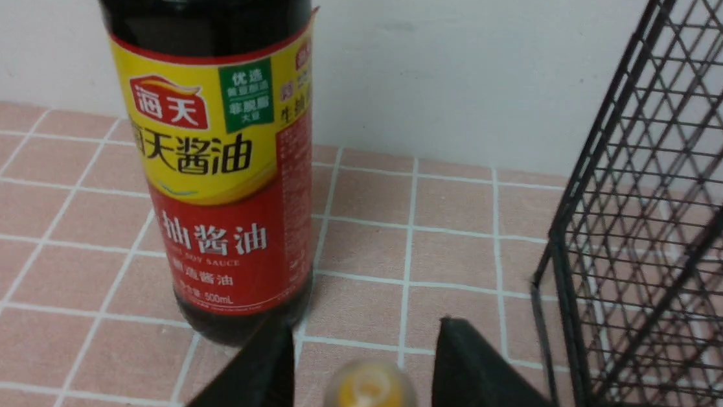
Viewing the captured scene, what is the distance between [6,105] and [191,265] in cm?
25.0

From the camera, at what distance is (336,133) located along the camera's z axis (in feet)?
1.225

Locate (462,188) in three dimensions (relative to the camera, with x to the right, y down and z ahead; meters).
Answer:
(0.064, -0.010, 0.369)

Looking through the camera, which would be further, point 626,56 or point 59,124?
point 59,124

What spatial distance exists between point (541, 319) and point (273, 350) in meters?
0.231

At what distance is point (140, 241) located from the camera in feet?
1.039

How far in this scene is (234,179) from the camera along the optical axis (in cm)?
19.6

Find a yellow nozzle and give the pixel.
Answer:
(370, 396)

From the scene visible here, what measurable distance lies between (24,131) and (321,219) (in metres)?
0.203

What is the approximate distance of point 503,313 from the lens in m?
0.302

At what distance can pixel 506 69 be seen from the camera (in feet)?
1.069

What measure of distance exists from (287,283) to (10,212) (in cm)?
18.1

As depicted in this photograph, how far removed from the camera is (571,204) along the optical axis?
0.263m

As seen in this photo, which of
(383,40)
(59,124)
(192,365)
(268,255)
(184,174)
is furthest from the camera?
(59,124)

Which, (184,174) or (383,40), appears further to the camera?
(383,40)

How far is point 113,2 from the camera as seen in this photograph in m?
0.158

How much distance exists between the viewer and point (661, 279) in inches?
12.58

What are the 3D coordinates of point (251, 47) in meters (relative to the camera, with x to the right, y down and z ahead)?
(-0.031, -0.044, 0.165)
